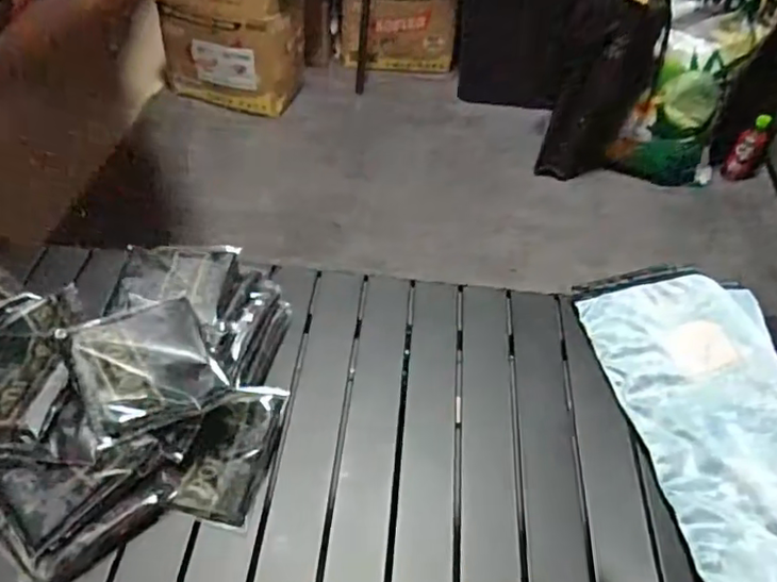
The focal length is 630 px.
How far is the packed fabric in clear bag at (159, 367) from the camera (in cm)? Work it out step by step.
Endpoints: (79, 390), (208, 348)
Actual span ~ 12.9 cm
Apparent span = sqrt((208 - 79)**2 + (390 - 348)**2) = 136 px
Depth = focal length * actual span / apparent span = 630 * 12.9 / 136 = 59.8 cm
